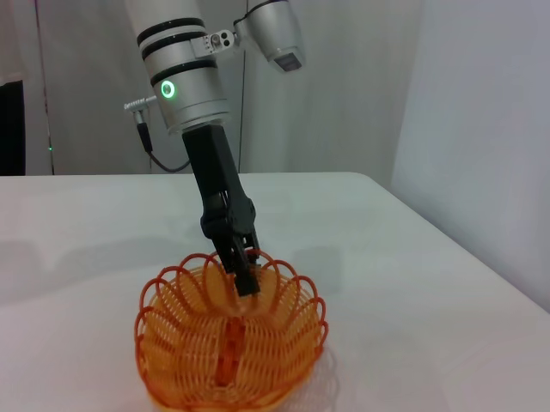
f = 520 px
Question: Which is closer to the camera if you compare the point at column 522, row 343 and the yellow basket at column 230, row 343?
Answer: yellow basket at column 230, row 343

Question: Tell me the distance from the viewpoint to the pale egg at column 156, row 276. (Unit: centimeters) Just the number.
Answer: Not in view.

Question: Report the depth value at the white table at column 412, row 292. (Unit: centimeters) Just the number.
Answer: 55.6

